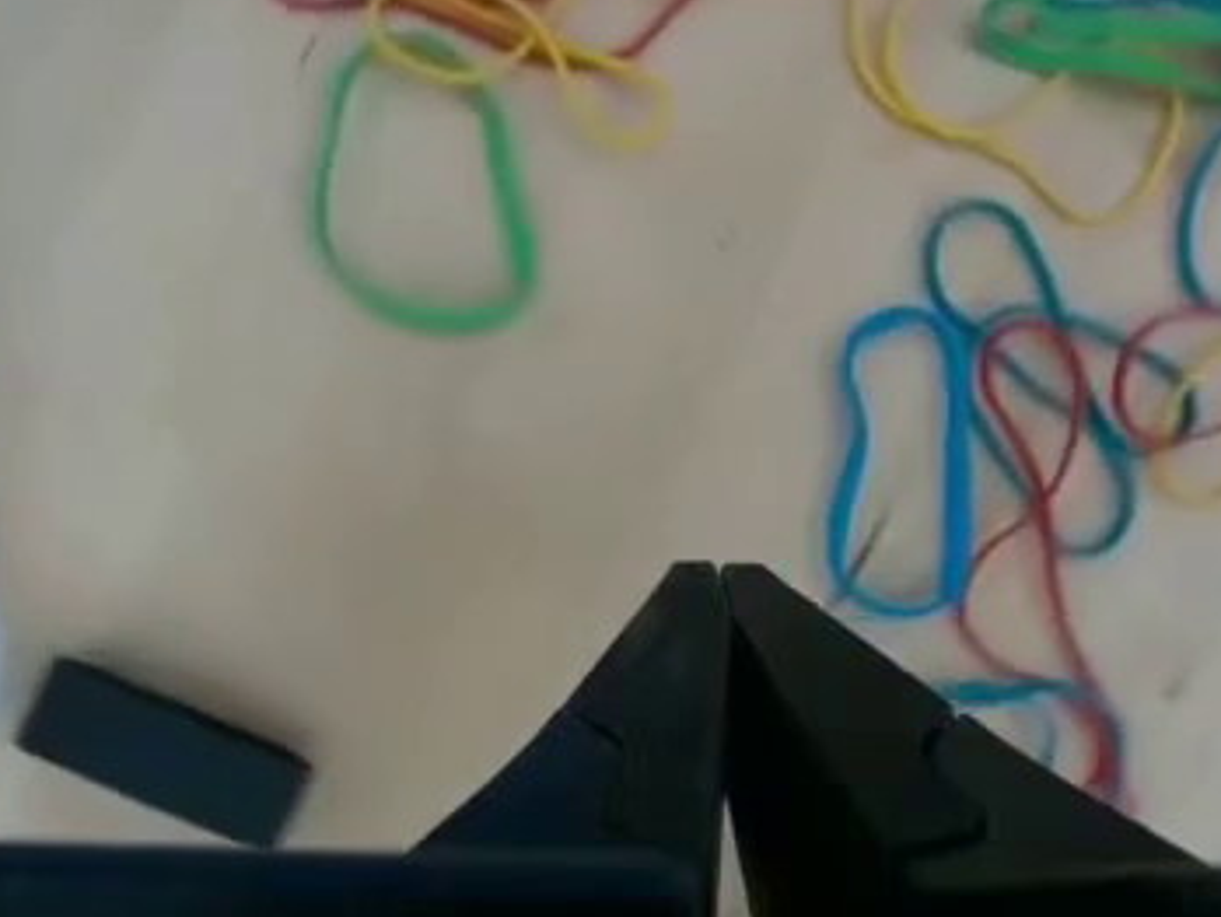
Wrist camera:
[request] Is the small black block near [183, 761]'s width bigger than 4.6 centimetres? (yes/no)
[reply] No
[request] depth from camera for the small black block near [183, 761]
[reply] Close to 23.4 centimetres.
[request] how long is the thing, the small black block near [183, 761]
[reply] I'd put the small black block near [183, 761] at 5.6 centimetres.
